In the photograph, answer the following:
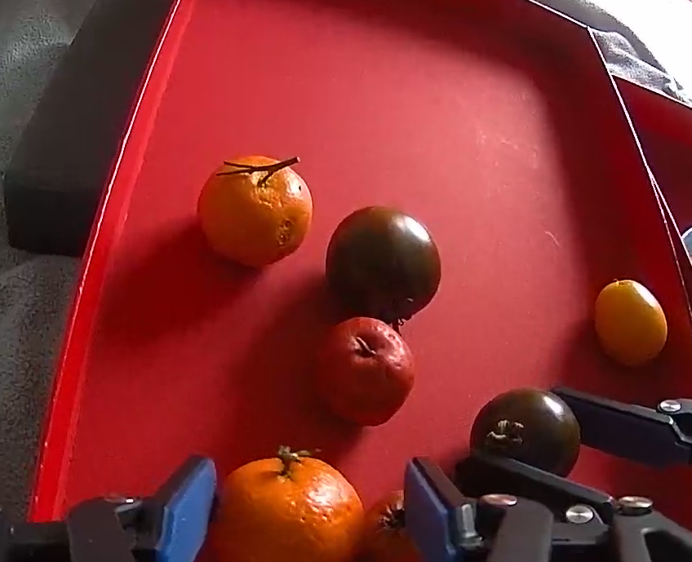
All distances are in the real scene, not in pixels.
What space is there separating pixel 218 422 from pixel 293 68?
0.596 ft

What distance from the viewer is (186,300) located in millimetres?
179

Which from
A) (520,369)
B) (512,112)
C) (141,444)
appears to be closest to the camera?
(141,444)

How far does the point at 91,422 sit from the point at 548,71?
13.87 inches

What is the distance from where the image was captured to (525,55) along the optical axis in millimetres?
334

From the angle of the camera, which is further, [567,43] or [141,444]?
[567,43]

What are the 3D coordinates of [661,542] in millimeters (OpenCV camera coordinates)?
(59, 45, 74)

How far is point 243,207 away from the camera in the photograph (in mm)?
172

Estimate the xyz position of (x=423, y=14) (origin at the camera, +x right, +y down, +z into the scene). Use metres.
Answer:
(0.054, -0.180, 0.317)

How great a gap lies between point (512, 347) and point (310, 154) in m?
0.12

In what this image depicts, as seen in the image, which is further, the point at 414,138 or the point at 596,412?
the point at 414,138

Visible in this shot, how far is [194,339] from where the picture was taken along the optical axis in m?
0.17

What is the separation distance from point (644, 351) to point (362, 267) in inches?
5.65

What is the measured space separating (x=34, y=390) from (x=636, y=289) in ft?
0.85

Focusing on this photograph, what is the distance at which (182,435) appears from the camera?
15.7 cm

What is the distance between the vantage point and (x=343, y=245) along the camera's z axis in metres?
0.18

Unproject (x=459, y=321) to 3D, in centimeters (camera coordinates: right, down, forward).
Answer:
(4.7, 1.6, 21.2)

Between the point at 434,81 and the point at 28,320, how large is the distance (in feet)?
0.79

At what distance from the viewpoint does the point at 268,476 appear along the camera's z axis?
132 millimetres

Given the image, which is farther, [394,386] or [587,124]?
[587,124]

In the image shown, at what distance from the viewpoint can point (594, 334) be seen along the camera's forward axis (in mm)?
234

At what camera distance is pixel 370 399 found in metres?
0.16

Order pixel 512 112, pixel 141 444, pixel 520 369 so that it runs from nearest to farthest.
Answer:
pixel 141 444 → pixel 520 369 → pixel 512 112
